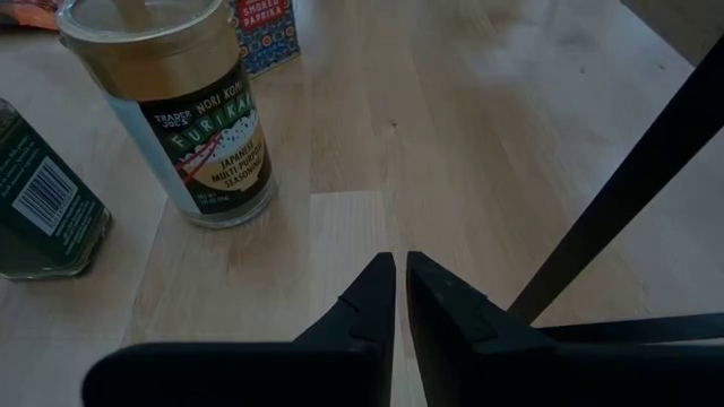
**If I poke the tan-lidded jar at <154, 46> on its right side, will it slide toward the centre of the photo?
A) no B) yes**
A) no

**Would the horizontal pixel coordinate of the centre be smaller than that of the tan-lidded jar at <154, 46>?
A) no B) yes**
A) no

